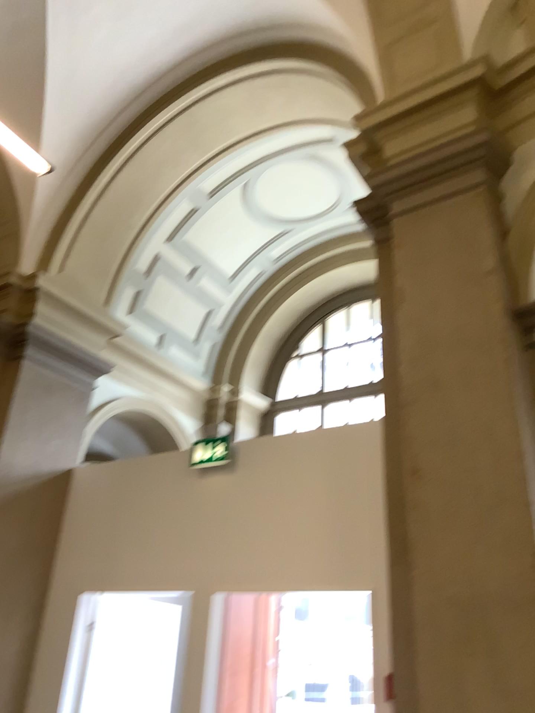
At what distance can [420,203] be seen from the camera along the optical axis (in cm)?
340

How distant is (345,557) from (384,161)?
251 centimetres

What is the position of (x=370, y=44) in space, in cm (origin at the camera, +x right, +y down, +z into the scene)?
(71, -216, 412)

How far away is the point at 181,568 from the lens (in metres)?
4.51

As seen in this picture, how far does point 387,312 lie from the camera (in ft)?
11.4

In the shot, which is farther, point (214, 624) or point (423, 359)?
point (214, 624)

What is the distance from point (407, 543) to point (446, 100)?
260 cm

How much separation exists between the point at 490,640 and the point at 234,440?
2.72 m

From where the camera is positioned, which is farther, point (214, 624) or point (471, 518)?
point (214, 624)

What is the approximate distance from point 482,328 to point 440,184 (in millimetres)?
977

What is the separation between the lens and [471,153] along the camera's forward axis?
3.31 metres

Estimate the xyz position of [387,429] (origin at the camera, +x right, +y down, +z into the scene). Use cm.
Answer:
(64, 40, 318)

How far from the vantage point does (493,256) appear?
9.94 ft

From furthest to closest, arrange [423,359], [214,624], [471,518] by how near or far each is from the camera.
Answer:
[214,624], [423,359], [471,518]

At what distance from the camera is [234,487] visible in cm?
454

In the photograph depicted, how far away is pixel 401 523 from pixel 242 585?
172cm

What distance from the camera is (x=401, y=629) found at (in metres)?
2.71

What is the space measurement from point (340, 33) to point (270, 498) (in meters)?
3.38

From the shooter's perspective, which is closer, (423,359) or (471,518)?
(471,518)

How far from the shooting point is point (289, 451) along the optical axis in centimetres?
440

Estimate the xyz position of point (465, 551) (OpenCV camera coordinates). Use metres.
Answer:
(0.83, 0.83, 2.50)

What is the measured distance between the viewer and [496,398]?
269cm

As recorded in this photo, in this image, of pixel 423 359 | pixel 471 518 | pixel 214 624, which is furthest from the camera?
pixel 214 624
